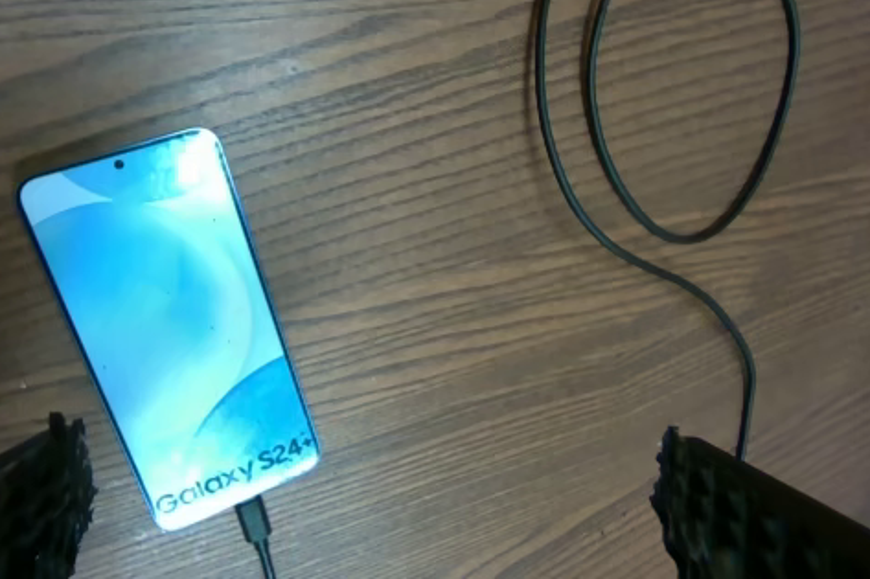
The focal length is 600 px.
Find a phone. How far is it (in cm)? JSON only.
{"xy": [133, 214], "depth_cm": 22.5}
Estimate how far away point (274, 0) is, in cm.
23.8
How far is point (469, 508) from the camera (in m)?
0.319
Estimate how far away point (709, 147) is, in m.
0.336
